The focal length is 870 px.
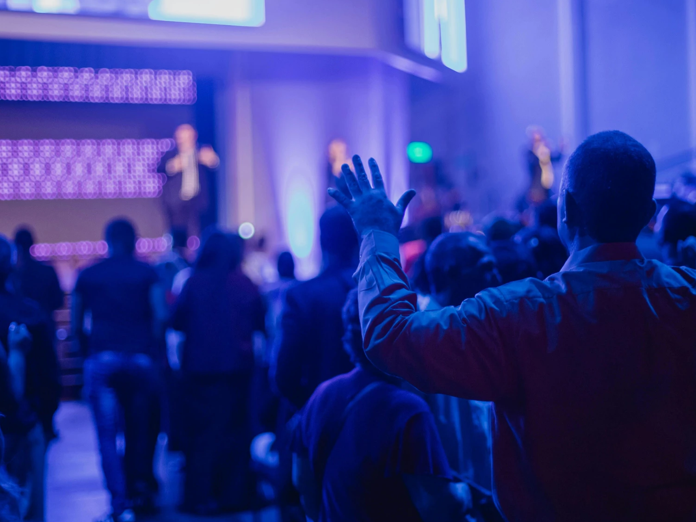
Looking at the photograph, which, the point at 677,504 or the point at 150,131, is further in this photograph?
the point at 150,131

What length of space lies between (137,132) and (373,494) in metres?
11.5

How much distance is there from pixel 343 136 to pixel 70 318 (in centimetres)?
748

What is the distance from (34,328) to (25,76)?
8917 millimetres

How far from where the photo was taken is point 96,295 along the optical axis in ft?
15.9

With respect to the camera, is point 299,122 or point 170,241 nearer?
point 170,241

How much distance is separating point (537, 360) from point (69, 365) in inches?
350

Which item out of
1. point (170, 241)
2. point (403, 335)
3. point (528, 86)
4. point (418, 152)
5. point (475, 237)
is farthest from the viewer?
point (528, 86)

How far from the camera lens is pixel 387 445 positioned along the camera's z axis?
1991mm

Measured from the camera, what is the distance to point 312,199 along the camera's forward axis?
12029 mm

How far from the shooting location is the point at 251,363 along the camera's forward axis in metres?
5.00

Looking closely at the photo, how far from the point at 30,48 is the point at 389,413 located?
10204mm

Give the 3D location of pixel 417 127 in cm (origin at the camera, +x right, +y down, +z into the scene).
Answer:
(133, -258, 1675)

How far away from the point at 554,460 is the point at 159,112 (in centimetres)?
1211

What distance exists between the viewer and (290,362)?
3.69 m

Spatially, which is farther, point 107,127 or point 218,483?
point 107,127

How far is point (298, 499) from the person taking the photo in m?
4.37

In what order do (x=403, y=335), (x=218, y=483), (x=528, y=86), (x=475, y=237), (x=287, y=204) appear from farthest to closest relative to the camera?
1. (x=528, y=86)
2. (x=287, y=204)
3. (x=218, y=483)
4. (x=475, y=237)
5. (x=403, y=335)

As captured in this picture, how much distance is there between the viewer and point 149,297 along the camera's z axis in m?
4.94

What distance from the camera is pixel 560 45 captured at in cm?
1807

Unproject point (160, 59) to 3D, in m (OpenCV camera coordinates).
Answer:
(-2.58, -2.77, 12.00)

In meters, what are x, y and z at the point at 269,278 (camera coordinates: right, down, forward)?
(-0.78, 0.17, 8.64)

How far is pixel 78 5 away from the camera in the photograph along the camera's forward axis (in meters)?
9.79
